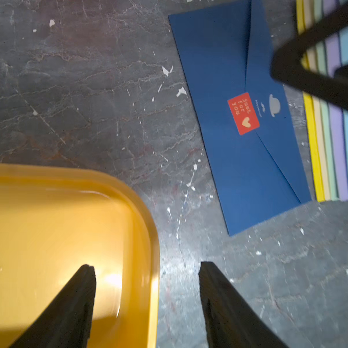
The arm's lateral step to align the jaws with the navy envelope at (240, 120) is 9.8 cm right.
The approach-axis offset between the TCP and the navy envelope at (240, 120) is 14.2 cm.
